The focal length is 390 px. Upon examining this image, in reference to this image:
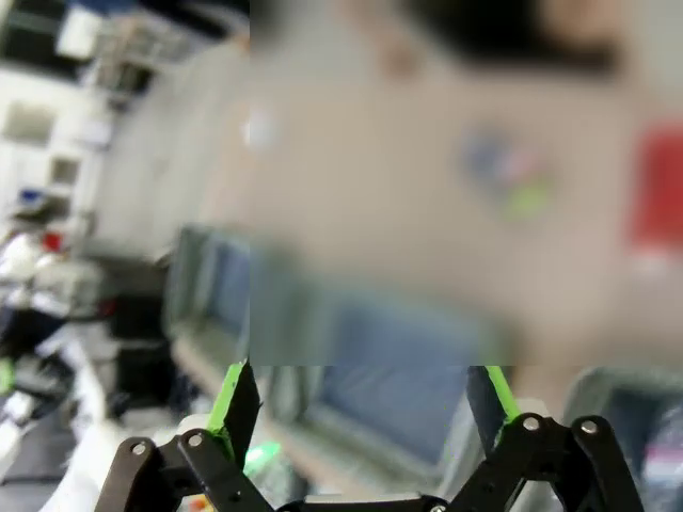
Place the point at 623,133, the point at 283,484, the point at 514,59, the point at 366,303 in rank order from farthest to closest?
the point at 283,484 > the point at 366,303 > the point at 514,59 > the point at 623,133

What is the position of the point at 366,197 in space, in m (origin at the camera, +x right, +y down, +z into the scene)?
(0.037, -0.095, 0.541)

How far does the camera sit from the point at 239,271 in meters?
0.719

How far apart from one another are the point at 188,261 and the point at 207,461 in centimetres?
73.2

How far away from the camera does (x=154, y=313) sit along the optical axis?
5.602ft

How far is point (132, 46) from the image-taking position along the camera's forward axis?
338.6 centimetres

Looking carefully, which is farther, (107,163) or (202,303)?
(107,163)

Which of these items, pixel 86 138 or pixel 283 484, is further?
pixel 86 138

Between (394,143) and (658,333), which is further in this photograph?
(394,143)

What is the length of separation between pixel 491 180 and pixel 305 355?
342 mm

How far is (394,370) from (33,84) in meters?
6.113

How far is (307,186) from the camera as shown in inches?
24.61

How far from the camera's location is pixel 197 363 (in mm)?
801

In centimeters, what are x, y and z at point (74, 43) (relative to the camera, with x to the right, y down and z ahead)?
(-318.9, -267.0, 336.1)

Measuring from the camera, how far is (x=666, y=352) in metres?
0.272

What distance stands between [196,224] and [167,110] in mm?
3331

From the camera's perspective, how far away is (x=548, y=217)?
37.0cm

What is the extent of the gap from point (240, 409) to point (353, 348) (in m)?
0.404

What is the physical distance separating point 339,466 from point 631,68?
0.569 m

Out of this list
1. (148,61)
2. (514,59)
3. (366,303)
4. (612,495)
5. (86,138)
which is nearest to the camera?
(612,495)

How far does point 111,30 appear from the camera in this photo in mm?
3457

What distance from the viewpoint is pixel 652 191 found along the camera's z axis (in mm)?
289

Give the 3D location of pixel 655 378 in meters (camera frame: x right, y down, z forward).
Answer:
(0.242, 0.086, 0.222)
